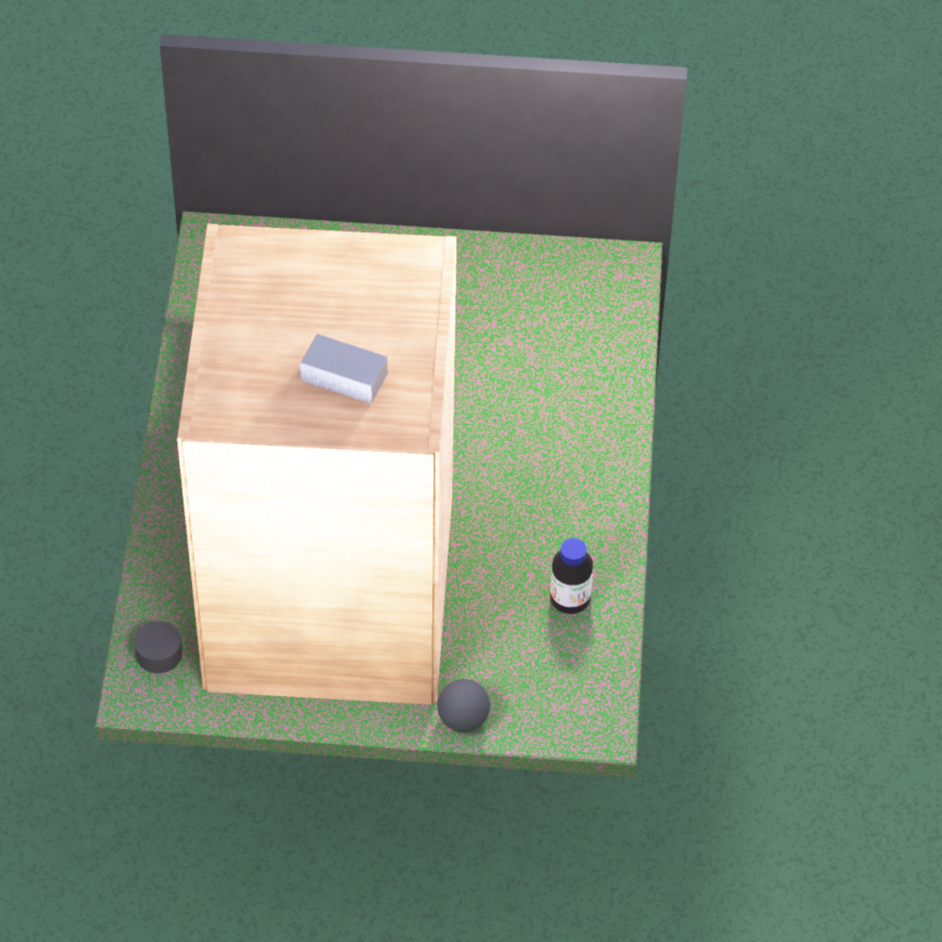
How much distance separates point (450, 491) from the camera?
12.245ft

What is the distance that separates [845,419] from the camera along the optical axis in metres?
5.003

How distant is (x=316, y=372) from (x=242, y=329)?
0.373ft

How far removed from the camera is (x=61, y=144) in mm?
5325

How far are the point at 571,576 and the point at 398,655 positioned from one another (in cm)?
23.6

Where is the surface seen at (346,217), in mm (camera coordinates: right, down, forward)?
(-160, -326, 4057)

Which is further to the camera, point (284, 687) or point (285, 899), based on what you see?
point (285, 899)

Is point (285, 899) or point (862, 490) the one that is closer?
point (285, 899)

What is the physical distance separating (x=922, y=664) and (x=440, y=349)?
163.3 centimetres

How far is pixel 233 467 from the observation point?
3277mm

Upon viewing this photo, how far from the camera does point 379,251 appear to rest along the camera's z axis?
3.401 meters

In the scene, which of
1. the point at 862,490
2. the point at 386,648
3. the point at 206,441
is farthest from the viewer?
the point at 862,490

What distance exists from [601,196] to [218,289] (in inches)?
30.48

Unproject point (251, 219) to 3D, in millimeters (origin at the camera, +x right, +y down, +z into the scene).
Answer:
(-283, -324, 4059)

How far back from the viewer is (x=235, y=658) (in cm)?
357.3

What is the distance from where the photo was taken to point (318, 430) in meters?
3.257

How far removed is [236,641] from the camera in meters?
3.543
